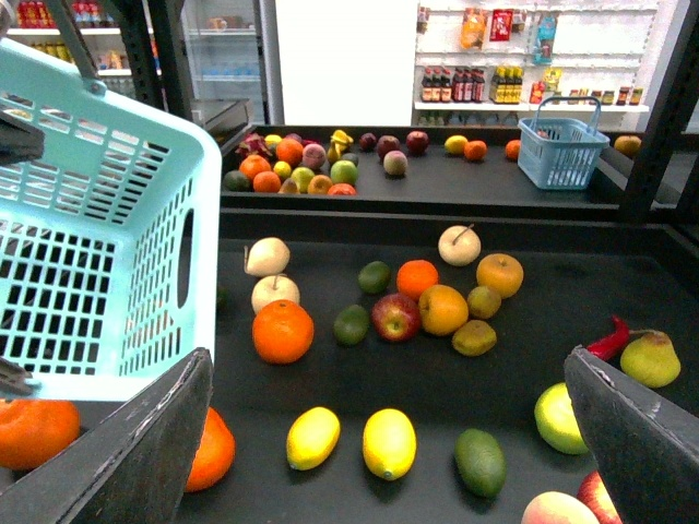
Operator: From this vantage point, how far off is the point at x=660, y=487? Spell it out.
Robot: seven centimetres
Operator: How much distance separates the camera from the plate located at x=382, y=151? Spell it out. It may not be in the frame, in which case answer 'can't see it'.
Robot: can't see it
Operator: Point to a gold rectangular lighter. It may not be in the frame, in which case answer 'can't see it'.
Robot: can't see it
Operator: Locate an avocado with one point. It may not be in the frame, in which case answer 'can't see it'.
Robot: x=480, y=464
